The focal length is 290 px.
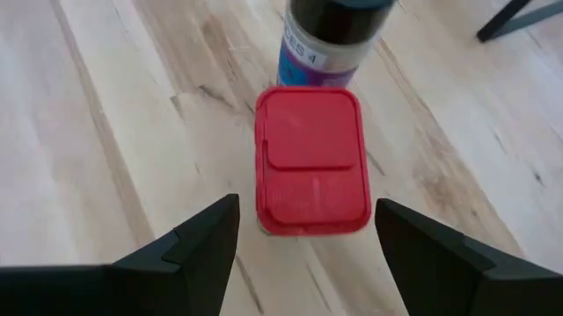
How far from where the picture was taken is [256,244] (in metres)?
0.188

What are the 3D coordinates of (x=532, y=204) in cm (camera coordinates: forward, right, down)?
(21.4, 18.9, 3.3)

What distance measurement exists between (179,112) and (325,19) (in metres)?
0.132

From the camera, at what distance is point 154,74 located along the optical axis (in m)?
0.211

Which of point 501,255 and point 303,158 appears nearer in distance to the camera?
point 501,255

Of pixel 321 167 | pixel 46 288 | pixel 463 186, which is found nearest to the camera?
pixel 46 288

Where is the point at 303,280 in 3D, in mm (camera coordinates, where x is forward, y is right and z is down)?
(185, 14, 78)

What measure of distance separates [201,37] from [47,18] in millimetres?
116

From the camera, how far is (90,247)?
178mm

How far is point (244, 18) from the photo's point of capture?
0.757ft

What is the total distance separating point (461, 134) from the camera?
8.77 inches

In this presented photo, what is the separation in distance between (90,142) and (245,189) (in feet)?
0.366

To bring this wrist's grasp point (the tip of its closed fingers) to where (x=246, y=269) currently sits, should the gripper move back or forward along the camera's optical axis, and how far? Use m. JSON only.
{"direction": "forward", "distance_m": 0.075}

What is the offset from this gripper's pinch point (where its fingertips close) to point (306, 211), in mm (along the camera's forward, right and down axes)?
(5, -1, 2)

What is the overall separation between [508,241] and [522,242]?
0.038 ft

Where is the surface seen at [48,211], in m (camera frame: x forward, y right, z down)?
(0.181, -0.149, 0.033)

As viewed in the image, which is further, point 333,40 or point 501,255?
point 333,40

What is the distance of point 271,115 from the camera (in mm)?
123

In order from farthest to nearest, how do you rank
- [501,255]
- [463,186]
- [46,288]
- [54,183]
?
1. [463,186]
2. [54,183]
3. [501,255]
4. [46,288]

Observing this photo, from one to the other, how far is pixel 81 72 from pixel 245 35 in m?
0.124

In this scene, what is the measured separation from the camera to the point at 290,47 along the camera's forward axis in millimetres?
141

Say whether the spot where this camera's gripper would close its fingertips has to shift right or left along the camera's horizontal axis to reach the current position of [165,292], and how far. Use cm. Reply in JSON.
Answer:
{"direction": "left", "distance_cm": 3.2}

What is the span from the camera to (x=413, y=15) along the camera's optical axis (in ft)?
0.814

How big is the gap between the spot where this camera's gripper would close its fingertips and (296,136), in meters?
0.031

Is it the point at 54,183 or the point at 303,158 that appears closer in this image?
the point at 303,158

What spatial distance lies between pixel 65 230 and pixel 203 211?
14.8 cm

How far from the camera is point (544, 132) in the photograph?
23.0 centimetres
